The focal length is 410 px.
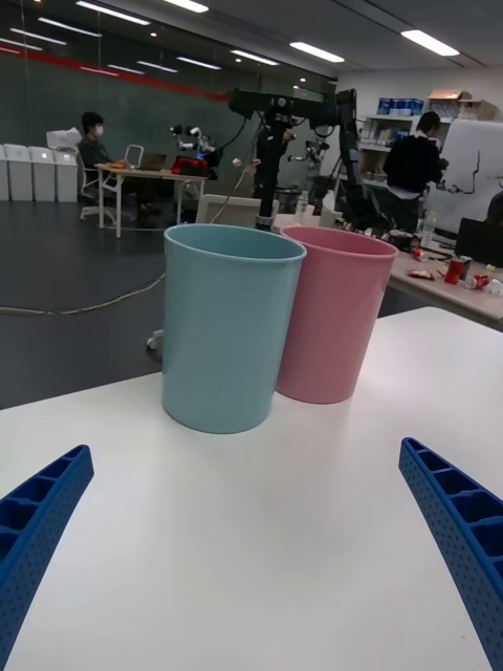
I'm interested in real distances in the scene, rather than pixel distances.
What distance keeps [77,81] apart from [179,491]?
22.830 ft

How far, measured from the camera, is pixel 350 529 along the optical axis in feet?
1.309

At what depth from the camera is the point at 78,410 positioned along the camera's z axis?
51.1 centimetres

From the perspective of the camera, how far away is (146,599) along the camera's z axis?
1.025 ft

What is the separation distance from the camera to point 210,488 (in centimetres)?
42.4

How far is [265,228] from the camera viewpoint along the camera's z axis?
106.3 cm

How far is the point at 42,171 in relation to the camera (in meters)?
5.614

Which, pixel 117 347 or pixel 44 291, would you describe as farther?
pixel 44 291

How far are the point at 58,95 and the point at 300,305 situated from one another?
22.016ft

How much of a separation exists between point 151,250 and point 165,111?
299.5 cm

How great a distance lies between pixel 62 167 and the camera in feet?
18.609

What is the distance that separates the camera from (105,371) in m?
2.354

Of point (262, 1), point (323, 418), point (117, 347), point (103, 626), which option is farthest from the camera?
point (262, 1)

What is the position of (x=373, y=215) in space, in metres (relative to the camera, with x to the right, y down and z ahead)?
(0.312, -0.310, 1.037)

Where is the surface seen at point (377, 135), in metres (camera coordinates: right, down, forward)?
(2.320, -3.676, 7.428)

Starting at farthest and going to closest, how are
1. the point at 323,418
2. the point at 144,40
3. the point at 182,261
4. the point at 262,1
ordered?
the point at 144,40 → the point at 262,1 → the point at 323,418 → the point at 182,261

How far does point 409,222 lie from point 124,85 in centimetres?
463.1

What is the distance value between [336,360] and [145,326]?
2.573 metres

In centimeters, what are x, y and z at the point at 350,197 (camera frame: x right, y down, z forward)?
(24.2, -33.8, 98.8)

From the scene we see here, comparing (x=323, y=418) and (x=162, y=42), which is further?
(x=162, y=42)

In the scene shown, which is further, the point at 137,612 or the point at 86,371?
the point at 86,371

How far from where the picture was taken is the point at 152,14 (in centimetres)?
581.4

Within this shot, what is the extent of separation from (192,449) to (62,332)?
2.588 m
